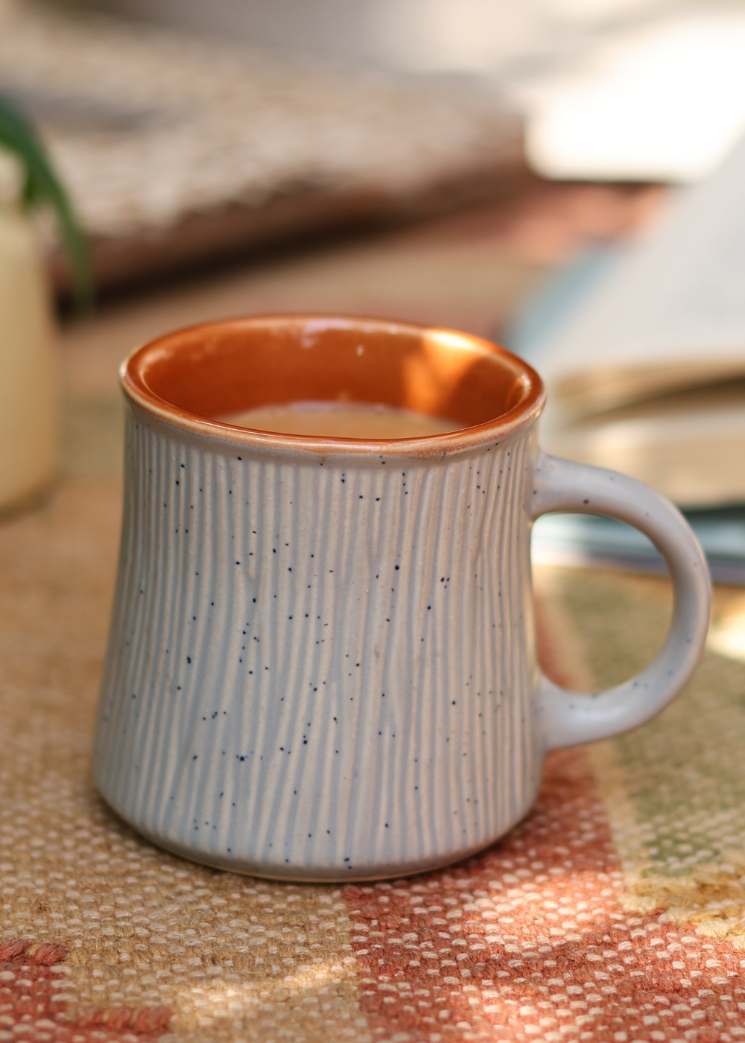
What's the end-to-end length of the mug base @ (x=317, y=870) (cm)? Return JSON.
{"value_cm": 7.9}
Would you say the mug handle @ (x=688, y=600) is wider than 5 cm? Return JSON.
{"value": false}
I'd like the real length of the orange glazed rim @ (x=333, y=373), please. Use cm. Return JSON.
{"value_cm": 8.9}
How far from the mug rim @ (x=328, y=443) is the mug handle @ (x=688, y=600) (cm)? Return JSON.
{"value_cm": 8.5}
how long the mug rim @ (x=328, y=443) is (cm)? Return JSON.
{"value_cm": 7.6}
